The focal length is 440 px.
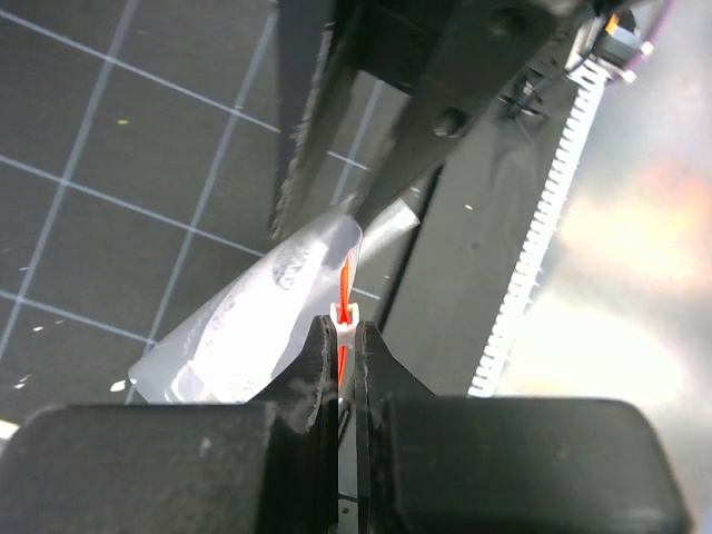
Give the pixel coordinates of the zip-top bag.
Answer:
(239,328)

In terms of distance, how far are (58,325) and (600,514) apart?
42.9 cm

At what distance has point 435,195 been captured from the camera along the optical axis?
16.23 inches

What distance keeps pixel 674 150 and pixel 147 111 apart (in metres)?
0.52

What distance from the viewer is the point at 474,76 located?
0.356 feet

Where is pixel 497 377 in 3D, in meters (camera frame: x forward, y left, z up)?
(0.436, -0.141, -0.108)

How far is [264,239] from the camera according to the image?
390mm

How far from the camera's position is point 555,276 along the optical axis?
44.1cm

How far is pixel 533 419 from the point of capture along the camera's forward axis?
34 millimetres

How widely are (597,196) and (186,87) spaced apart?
1.336ft

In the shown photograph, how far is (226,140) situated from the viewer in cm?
37.9

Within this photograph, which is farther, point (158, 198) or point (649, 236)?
point (649, 236)

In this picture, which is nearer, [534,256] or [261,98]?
[261,98]

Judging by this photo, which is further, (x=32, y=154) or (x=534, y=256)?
(x=534, y=256)

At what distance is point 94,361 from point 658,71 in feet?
2.01

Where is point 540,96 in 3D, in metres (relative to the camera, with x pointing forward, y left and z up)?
(0.423, -0.179, 0.169)

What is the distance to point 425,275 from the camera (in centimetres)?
41.5

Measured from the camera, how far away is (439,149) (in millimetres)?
131
